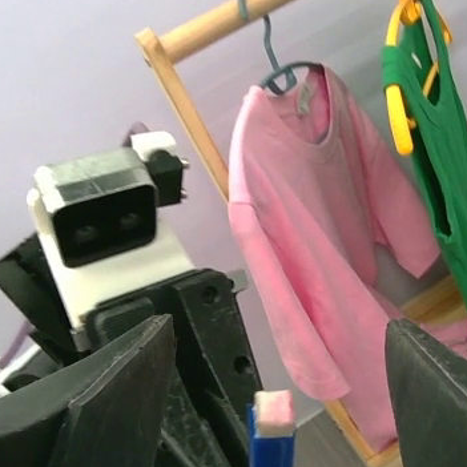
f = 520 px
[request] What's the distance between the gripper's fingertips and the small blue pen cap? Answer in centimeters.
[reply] 3.4 cm
